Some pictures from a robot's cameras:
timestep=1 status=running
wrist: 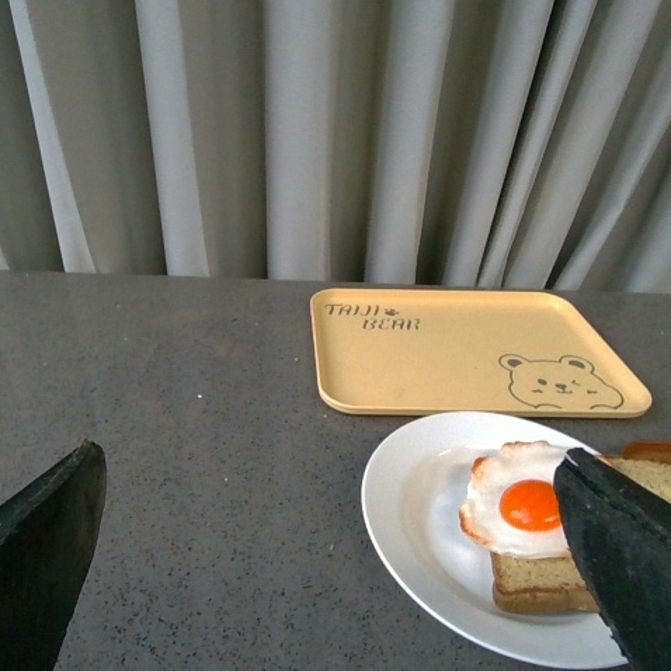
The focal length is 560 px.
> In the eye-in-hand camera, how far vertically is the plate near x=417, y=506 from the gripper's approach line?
22.5 cm down
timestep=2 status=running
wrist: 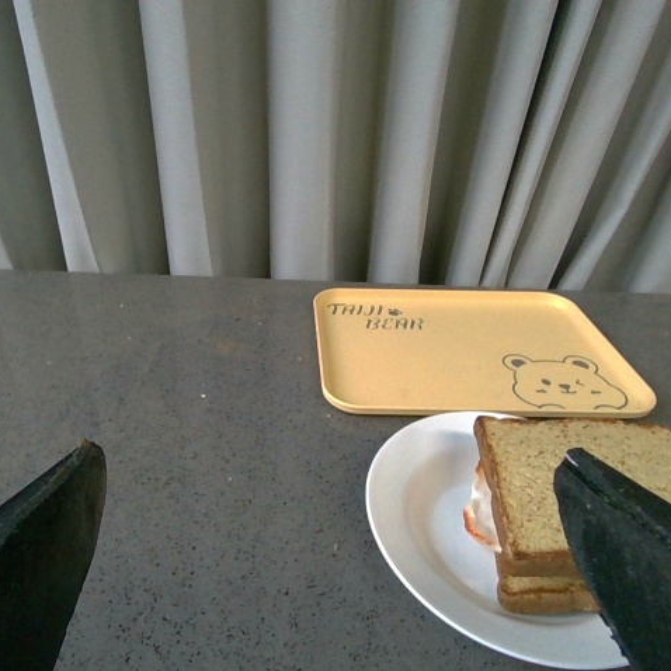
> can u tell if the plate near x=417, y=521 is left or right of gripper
right
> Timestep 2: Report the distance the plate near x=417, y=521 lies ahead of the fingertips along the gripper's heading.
19.0 cm
